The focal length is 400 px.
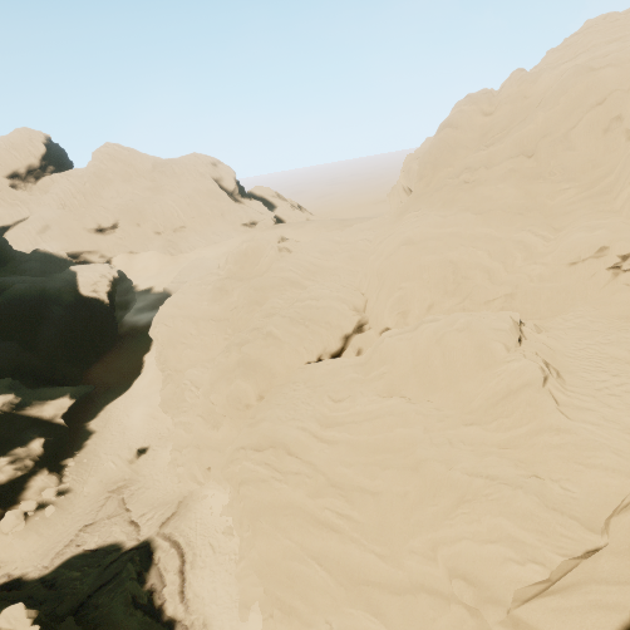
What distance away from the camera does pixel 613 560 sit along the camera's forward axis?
6456 mm

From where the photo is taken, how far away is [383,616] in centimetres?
1569

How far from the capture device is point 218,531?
29.0 meters

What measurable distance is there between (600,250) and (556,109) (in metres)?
10.0

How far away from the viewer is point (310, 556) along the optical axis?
1832cm

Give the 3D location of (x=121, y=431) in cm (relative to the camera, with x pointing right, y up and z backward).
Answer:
(-2052, -1236, -4429)

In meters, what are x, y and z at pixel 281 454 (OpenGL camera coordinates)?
(-1.65, -7.21, -20.91)

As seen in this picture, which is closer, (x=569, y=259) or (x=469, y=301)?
(x=569, y=259)

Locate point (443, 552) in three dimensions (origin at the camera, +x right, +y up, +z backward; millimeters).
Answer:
(4573, -8388, -13971)

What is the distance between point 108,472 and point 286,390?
73.3 ft

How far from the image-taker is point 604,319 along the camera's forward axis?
63.4ft

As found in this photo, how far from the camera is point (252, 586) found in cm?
2332

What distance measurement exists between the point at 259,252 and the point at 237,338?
11.4 m

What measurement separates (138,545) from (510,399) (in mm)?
27923

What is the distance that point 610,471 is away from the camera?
11818mm

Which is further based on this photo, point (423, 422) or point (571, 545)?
point (423, 422)

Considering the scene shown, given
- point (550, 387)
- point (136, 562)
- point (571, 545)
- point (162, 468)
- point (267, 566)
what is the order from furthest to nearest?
point (162, 468), point (136, 562), point (267, 566), point (550, 387), point (571, 545)

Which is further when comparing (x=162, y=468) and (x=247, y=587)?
(x=162, y=468)

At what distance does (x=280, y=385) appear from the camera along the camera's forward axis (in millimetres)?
25790

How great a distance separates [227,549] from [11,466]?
2165 centimetres

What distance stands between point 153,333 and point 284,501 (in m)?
30.8

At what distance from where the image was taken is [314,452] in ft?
66.6

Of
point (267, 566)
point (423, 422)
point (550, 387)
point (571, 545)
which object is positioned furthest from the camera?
point (267, 566)
